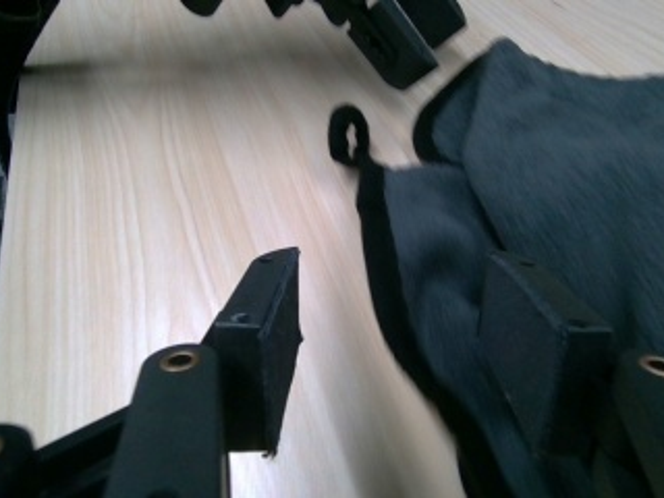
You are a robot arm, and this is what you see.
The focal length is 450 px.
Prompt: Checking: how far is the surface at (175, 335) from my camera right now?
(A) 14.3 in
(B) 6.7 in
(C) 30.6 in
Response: B

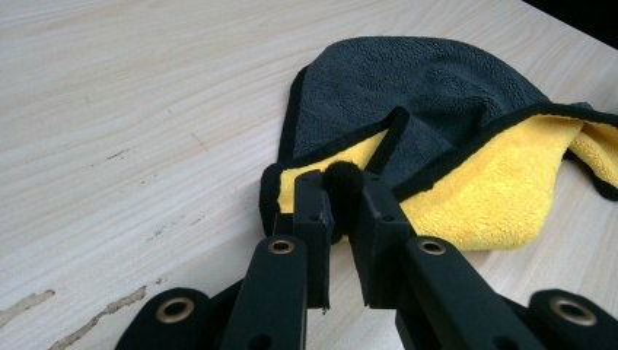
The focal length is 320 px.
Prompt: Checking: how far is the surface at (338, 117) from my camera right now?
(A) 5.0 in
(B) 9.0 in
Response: B

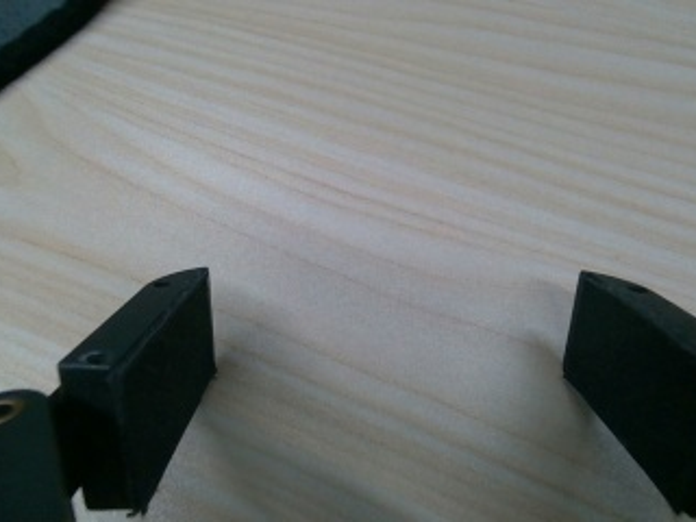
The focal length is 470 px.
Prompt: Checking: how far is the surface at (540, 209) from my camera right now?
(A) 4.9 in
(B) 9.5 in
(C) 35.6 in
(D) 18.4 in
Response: A

